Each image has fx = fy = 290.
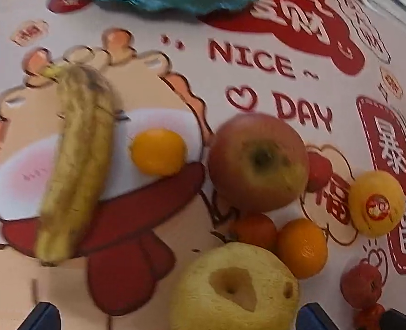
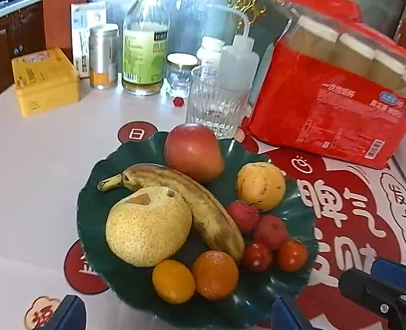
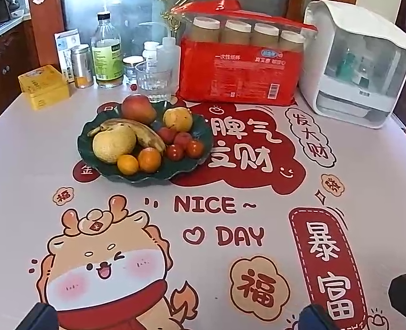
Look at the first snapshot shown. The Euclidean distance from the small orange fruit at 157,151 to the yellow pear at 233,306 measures 10.1 centimetres.
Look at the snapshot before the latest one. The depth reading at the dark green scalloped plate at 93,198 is 26.4 centimetres.
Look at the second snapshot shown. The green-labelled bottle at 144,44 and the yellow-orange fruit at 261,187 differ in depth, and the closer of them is the yellow-orange fruit.
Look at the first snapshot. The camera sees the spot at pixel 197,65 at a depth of 25.1 centimetres.
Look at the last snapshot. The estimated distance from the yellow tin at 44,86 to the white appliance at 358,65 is 76.7 centimetres.
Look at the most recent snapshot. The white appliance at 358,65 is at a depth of 61.0 centimetres.
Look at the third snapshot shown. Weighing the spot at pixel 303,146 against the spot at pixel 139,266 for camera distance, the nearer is the spot at pixel 139,266.
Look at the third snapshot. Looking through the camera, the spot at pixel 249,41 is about 58.7 centimetres away.
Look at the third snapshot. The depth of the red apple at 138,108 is 52.0 centimetres.
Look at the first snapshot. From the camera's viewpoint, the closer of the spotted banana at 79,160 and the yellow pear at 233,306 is the yellow pear.
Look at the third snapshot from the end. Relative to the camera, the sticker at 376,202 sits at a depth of 19.3 centimetres.
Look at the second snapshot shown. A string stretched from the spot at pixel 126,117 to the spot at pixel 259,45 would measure 27.0 centimetres.
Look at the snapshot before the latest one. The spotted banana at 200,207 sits 25.6 centimetres from the camera.
